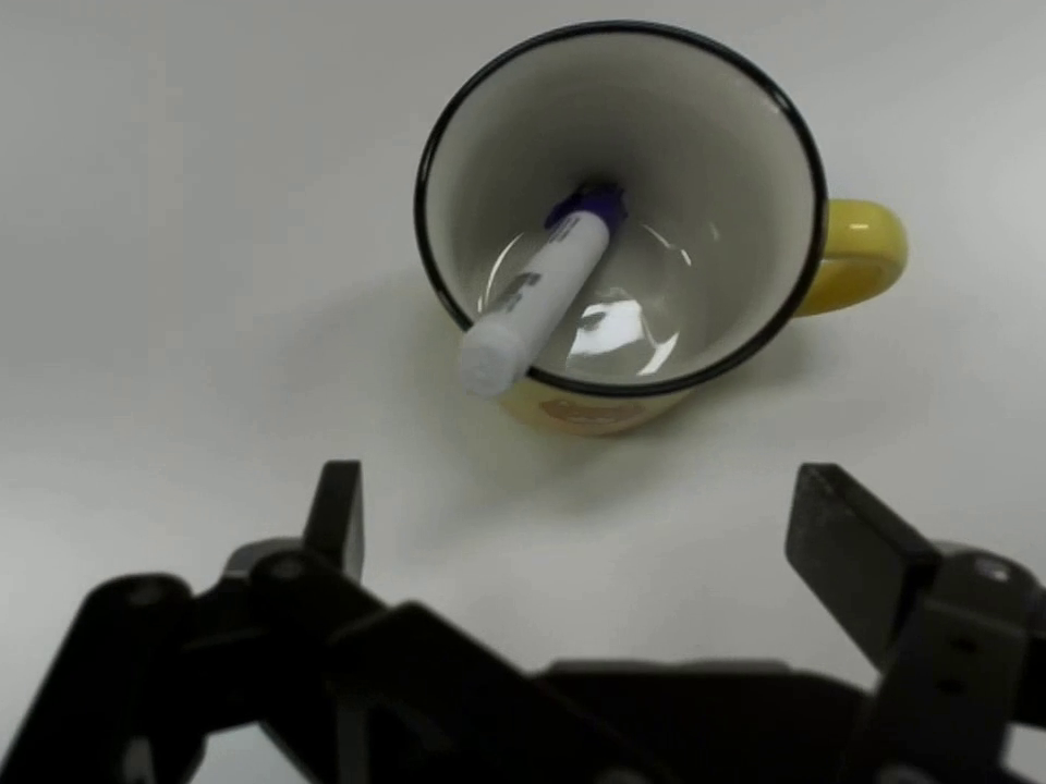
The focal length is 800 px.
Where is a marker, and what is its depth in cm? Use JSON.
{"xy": [542, 289], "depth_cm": 18.4}
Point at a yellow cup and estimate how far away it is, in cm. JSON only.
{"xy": [721, 184], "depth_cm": 22.2}
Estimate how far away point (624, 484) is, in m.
0.261
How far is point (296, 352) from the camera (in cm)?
28.1
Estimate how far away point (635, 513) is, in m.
0.259
